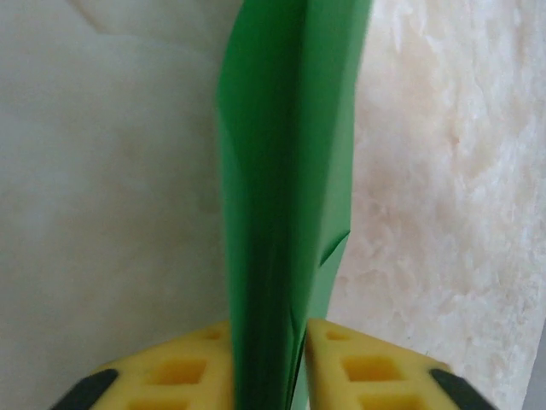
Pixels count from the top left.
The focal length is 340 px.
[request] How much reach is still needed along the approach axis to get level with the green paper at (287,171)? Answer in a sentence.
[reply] The remaining forward travel before the fingers are even with the green paper at (287,171) is 4.4 cm.
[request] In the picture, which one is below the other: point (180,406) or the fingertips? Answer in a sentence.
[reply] In the picture, point (180,406) is below the fingertips.
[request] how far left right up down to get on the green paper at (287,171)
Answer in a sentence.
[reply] Relative to where the gripper currently aims, the green paper at (287,171) lies 0.4 cm right and 3.3 cm up.
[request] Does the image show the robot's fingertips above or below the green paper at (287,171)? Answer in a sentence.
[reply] The robot's fingertips appear below the green paper at (287,171) in the image.
